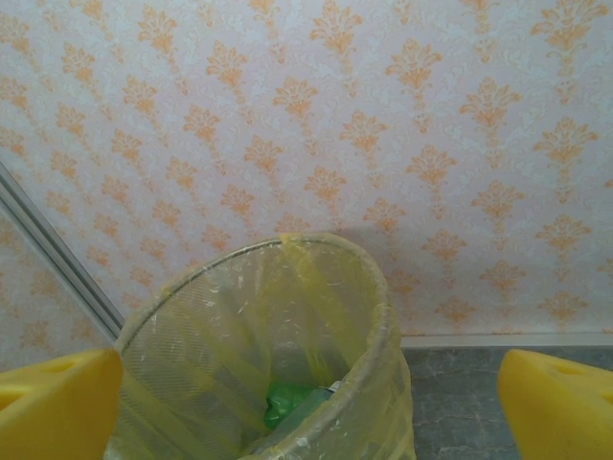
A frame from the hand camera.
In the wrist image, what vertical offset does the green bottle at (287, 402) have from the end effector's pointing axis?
347 mm down

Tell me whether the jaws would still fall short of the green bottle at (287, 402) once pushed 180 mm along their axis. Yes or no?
yes

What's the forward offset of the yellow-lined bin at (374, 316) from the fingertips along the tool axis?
approximately 161 mm

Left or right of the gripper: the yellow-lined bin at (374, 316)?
right

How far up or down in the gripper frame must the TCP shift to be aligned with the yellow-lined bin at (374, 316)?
117 mm down

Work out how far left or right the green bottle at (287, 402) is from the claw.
30 mm left

